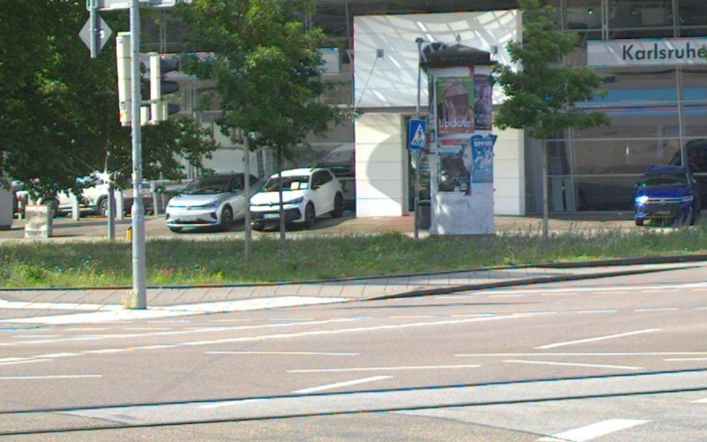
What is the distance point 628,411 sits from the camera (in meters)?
17.8

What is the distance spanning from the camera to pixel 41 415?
1876cm

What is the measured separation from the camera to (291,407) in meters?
19.0

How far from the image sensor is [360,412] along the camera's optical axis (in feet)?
60.5

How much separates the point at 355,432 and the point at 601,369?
5499 mm

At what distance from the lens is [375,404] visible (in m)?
19.0

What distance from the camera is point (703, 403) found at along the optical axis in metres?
18.7

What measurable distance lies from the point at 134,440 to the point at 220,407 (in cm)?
252

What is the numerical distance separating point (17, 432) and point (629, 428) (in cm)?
379

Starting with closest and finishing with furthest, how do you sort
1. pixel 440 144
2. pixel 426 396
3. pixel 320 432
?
pixel 320 432 → pixel 426 396 → pixel 440 144

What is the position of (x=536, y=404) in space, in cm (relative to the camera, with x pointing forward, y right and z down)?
(1887, 123, 123)

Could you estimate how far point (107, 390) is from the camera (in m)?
20.6

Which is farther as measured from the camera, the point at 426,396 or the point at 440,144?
the point at 440,144

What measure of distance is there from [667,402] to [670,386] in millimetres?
1617

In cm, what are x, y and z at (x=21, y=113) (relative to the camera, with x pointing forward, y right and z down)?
(6532, -773, -248)

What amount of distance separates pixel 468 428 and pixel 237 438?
141 cm

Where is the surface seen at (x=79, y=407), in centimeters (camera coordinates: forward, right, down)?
(1939, -189, 128)

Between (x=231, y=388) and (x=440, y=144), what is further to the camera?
(x=440, y=144)

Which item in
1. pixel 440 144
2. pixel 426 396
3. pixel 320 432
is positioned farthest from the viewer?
pixel 440 144

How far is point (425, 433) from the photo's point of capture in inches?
657

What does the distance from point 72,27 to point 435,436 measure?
41262mm

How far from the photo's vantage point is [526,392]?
19.8 meters
